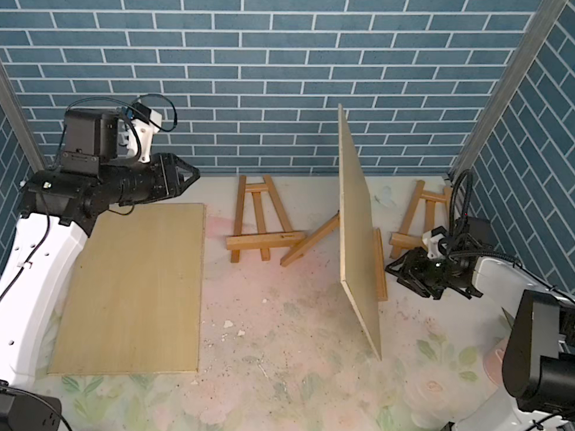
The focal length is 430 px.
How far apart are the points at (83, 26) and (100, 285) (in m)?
0.573
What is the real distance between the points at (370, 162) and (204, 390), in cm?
77.4
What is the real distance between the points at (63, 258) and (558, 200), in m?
0.957
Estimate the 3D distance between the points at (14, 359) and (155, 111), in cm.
39.6
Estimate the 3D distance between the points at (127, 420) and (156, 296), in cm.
25.9
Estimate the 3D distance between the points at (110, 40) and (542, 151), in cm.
97.2
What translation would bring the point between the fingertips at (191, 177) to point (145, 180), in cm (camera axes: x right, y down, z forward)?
-5.6, 1.4, -10.2
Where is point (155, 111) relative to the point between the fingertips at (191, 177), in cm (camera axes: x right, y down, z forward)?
-5.0, -9.5, -5.6
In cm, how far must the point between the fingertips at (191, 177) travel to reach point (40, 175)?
26.6
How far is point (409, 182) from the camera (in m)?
1.221
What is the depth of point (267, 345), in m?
0.919
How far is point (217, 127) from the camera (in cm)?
113.9
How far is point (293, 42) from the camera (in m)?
0.961
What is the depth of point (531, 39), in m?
0.935
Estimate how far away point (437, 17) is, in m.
0.921
